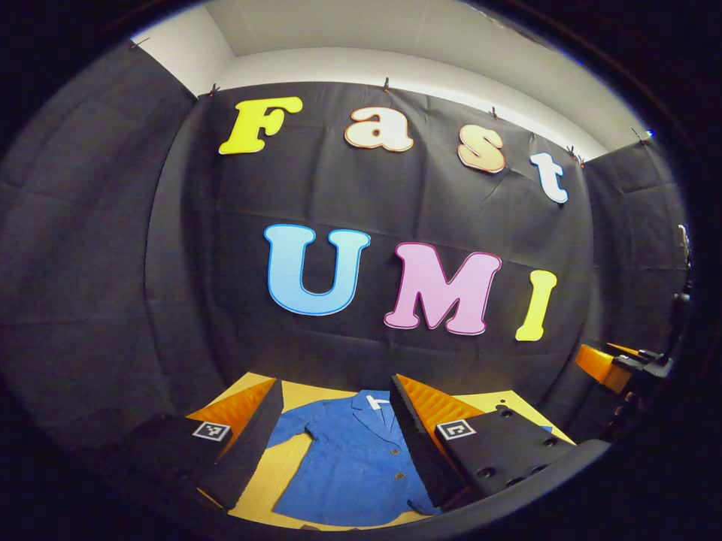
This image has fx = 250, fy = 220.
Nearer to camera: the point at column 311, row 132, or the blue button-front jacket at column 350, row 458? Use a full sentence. Out of the point at column 311, row 132 and the blue button-front jacket at column 350, row 458, closest to the camera is the blue button-front jacket at column 350, row 458.
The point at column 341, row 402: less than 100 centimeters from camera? yes
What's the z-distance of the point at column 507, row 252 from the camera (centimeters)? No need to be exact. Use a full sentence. The depth of the point at column 507, row 252 is 72 centimeters.
